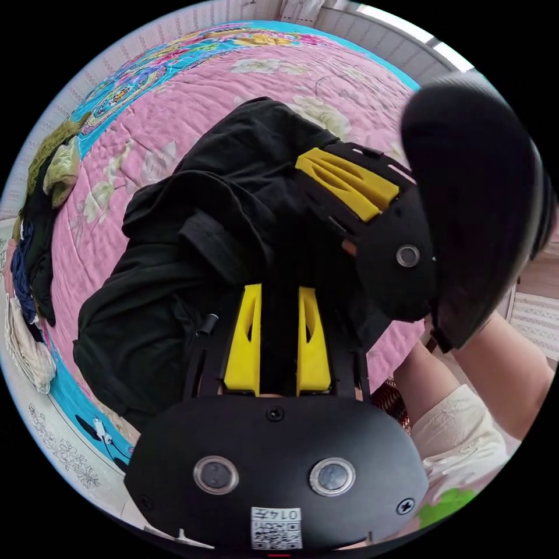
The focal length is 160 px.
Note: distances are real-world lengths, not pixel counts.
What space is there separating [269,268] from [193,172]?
0.467 ft

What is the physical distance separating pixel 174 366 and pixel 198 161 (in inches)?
11.45

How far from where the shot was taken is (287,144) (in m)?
0.19

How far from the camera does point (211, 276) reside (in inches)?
7.16

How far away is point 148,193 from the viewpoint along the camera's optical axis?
5.42 inches

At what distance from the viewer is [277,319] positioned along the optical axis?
0.671 feet

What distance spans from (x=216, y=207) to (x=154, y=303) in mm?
149

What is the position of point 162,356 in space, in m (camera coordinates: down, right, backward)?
(0.102, -0.173, -0.186)

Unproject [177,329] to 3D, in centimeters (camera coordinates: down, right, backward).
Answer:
(5.9, -14.4, -19.1)

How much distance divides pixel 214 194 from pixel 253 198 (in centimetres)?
4.6

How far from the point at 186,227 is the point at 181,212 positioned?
0.114 feet

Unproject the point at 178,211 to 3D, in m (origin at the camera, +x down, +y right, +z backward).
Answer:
(-0.090, -0.127, -0.164)

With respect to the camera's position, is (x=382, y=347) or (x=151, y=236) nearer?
(x=151, y=236)

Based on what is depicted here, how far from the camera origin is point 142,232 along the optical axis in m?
0.16

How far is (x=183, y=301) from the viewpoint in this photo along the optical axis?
18.9cm

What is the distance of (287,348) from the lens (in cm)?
21.0

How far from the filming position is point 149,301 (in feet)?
0.56

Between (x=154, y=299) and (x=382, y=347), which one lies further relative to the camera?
(x=382, y=347)

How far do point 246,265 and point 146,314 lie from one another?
159 mm

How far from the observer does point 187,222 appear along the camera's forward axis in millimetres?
156
